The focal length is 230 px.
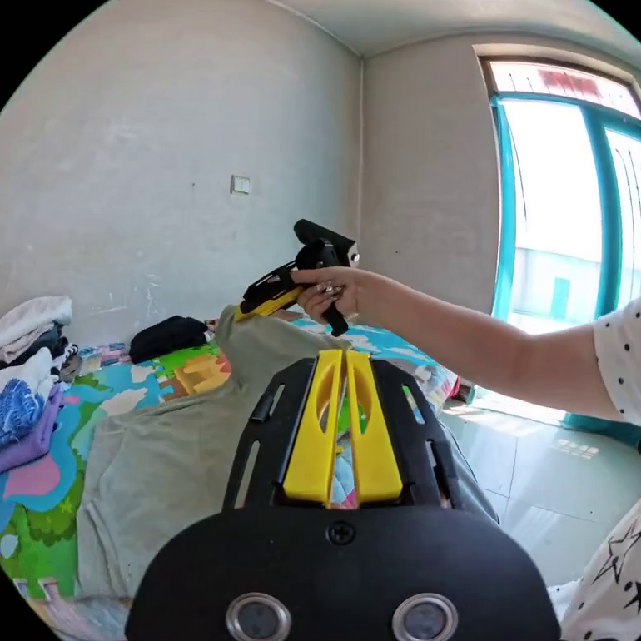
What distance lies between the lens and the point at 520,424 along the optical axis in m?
1.241

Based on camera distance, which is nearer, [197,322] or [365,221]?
[197,322]

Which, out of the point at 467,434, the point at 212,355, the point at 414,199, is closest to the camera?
the point at 212,355

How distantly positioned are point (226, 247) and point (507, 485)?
2130 millimetres

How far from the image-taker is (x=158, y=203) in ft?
3.327

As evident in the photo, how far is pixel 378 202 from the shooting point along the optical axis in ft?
6.549

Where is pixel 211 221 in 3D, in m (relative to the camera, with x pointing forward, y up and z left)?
(1.253, 0.590, 0.648)

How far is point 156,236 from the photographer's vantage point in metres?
1.052

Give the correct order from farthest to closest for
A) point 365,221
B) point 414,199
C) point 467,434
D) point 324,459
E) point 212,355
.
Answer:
1. point 365,221
2. point 414,199
3. point 467,434
4. point 212,355
5. point 324,459

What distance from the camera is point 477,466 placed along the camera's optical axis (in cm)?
97.8

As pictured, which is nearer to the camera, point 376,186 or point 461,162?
point 461,162

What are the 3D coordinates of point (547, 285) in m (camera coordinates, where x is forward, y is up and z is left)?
(1.172, 0.313, -1.606)

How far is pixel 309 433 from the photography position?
7.4 cm

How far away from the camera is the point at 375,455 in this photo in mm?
64

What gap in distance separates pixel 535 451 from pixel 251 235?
237.4 centimetres

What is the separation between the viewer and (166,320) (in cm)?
114.1

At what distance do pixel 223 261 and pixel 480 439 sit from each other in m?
2.024

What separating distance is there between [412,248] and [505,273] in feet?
2.625

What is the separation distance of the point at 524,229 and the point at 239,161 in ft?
6.497

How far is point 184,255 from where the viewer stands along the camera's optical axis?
1190mm

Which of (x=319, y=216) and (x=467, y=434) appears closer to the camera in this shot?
(x=467, y=434)

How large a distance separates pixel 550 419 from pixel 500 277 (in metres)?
1.227

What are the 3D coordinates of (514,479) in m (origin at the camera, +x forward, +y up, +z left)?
(0.808, -0.863, -1.066)
